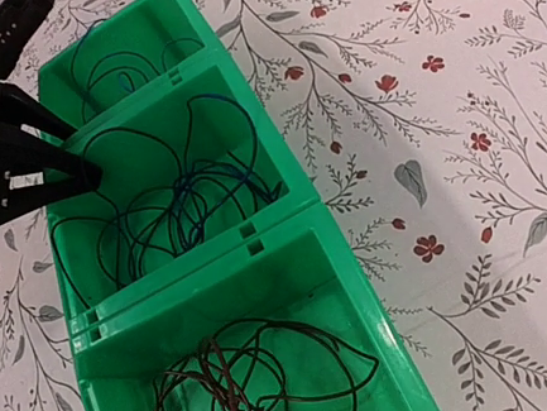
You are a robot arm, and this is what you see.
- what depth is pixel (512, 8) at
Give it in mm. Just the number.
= 295
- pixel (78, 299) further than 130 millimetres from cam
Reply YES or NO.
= YES
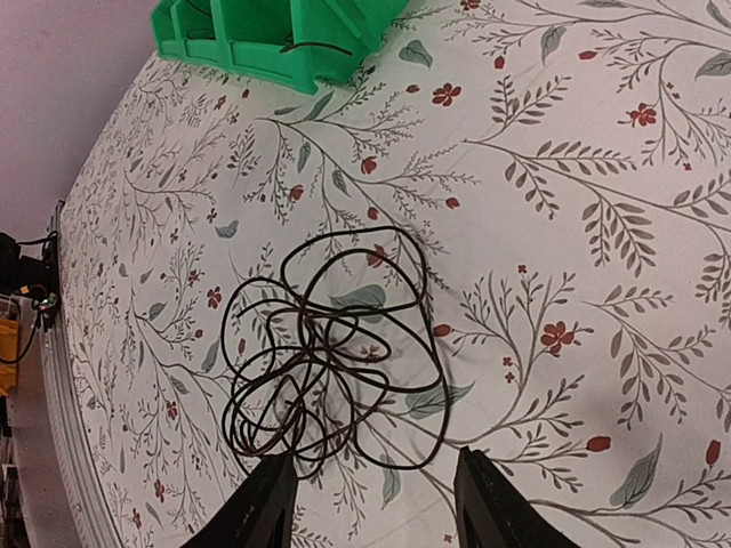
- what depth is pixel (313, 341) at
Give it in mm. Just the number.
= 205
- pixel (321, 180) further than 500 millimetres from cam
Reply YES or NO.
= NO
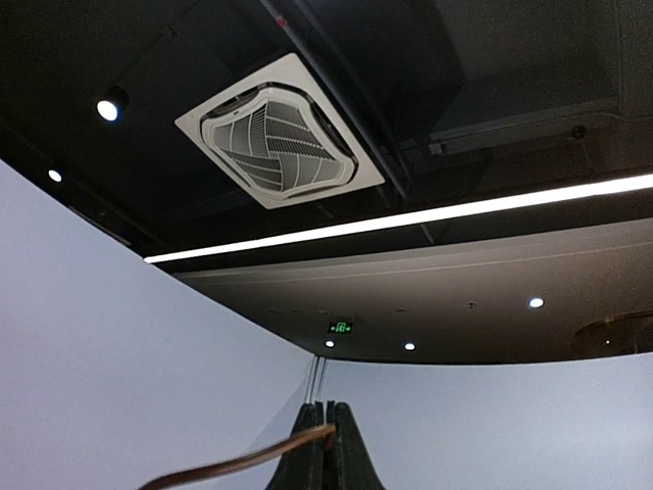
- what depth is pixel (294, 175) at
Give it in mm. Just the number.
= 2084
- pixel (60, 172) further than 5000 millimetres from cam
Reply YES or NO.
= NO
